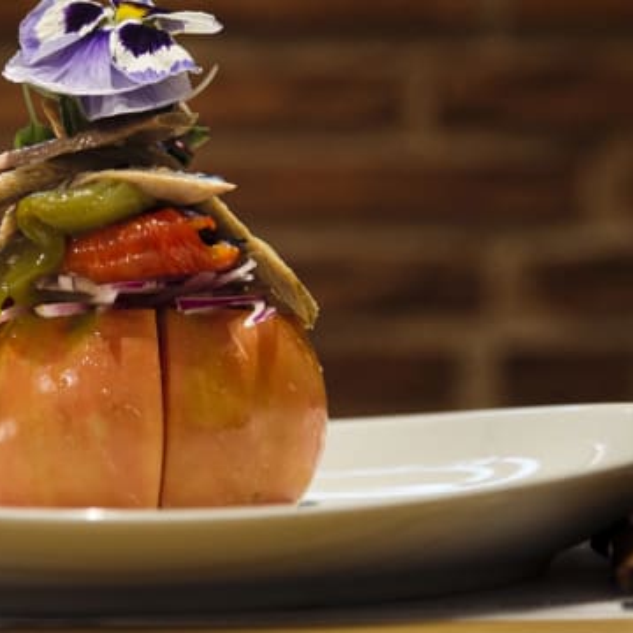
> Length of the pansy petal located at x=72, y=69?
A: 1.7 centimeters
B: 3.0 centimeters
C: 0.9 centimeters
B: 3.0 centimeters
> how far away is the pansy petal located at x=72, y=69 from the camera in this shot
A: 56.7 centimeters
B: 111.8 centimeters
C: 14.6 centimeters
D: 28.8 centimeters
A: 56.7 centimeters
